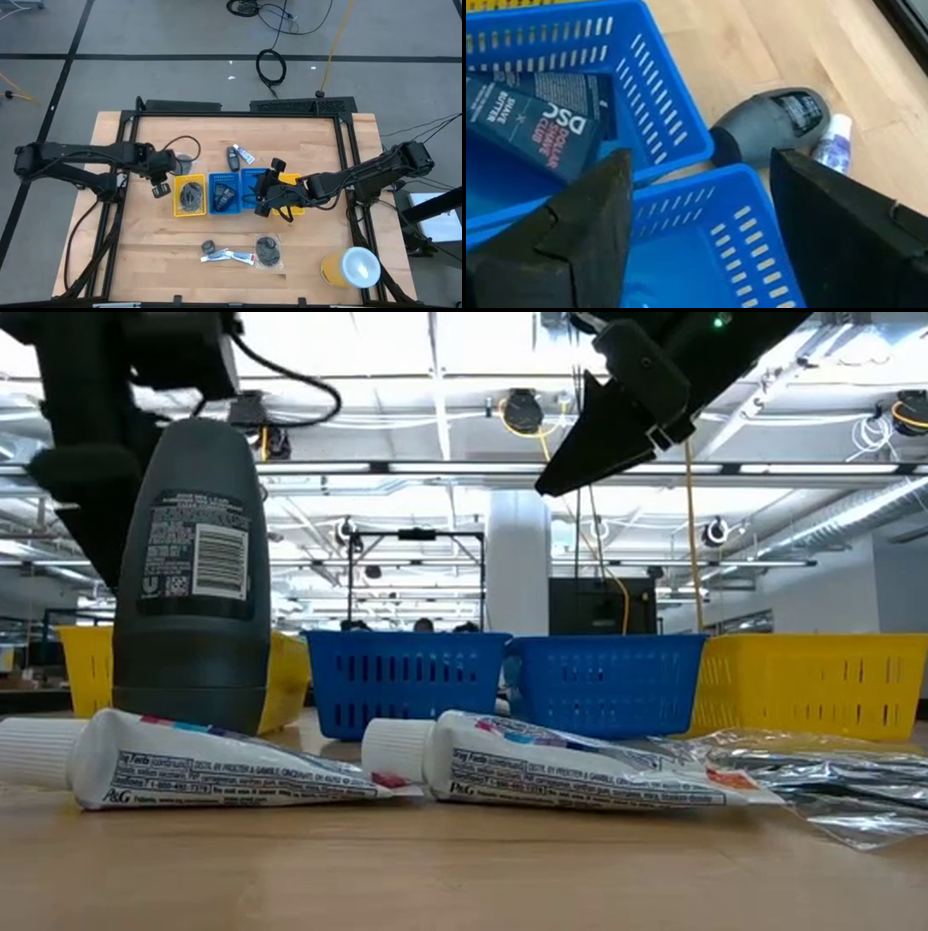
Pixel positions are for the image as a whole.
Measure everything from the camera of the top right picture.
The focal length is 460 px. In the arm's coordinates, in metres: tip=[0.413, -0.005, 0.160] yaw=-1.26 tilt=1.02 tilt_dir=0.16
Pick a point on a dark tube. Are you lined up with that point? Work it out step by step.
Dark tube: at (503, 119)
Spot straight below the gripper: (601, 306)
Error right in the image: about -0.061 m
Error up in the image: about 0.070 m
Image right, in the arm's axes = (cos(yaw), sin(yaw)) = (cos(-1.26), sin(-1.26)) = (0.306, -0.952)
Image up, in the arm's axes = (-sin(yaw), cos(yaw)) = (0.952, 0.306)
Move = error right * image right + error up * image up = -0.061 * (0.306, -0.952) + 0.070 * (0.952, 0.306) = (0.048, 0.079) m
Goal = tip + move = (0.413, -0.005) + (0.048, 0.079) = (0.461, 0.074) m
Length of the move = sqrt(0.048^2 + 0.079^2) = 0.092 m
Lined up (within 0.02 m)? 0.092 >= 0.02, so no
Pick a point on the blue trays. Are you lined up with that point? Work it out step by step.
Blue trays: at (629, 136)
Spot straight below the gripper: (601, 306)
Error right in the image: about 0.009 m
Error up in the image: about 0.098 m
Image right, in the arm's axes = (cos(yaw), sin(yaw)) = (cos(-1.26), sin(-1.26)) = (0.306, -0.952)
Image up, in the arm's axes = (-sin(yaw), cos(yaw)) = (0.952, 0.306)
Move = error right * image right + error up * image up = 0.009 * (0.306, -0.952) + 0.098 * (0.952, 0.306) = (0.096, 0.021) m
Goal = tip + move = (0.413, -0.005) + (0.096, 0.021) = (0.509, 0.016) m
Length of the move = sqrt(0.096^2 + 0.021^2) = 0.098 m
Lined up (within 0.02 m)? 0.098 >= 0.02, so no
